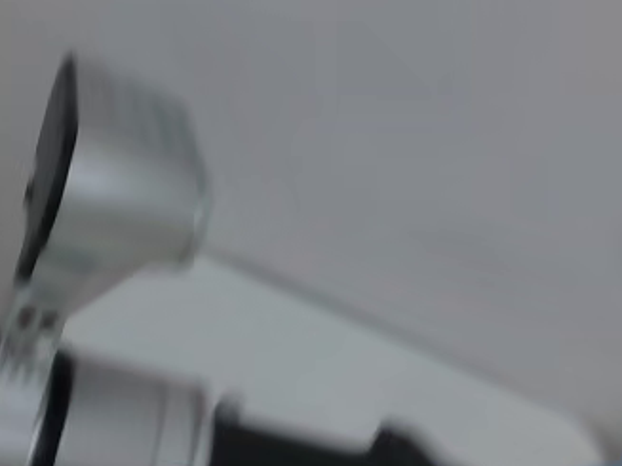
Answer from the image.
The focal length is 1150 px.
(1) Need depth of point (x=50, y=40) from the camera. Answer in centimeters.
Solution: Looks like 85.1 cm.
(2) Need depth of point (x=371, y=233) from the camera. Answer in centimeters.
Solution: Looks like 68.4 cm.
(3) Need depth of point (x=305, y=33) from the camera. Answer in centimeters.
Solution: Looks like 62.0 cm.
